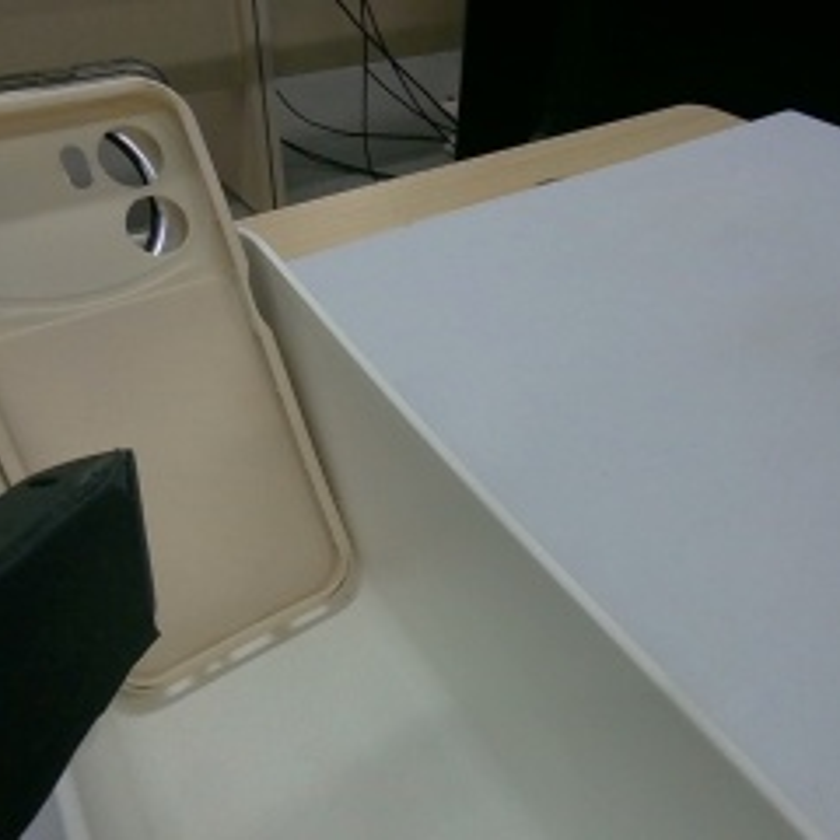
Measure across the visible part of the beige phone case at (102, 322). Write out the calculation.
Real size ≈ 17.2 cm
Edge pixels: (17, 90), (228, 661)
Size in pixels = sqrt((228 - 17)^2 + (661 - 90)^2) = 609 px
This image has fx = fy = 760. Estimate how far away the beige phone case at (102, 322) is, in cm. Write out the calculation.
Distance from the camera = focal length * real size / size in pixels = 760 * 17.2 / 609 = 21.5 cm
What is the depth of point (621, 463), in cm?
30.9
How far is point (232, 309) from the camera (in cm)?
23.6
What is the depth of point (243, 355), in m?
0.24
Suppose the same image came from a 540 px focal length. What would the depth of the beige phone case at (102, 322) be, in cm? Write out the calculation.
Distance from the camera = focal length * real size / size in pixels = 540 * 17.2 / 609 = 15.3 cm
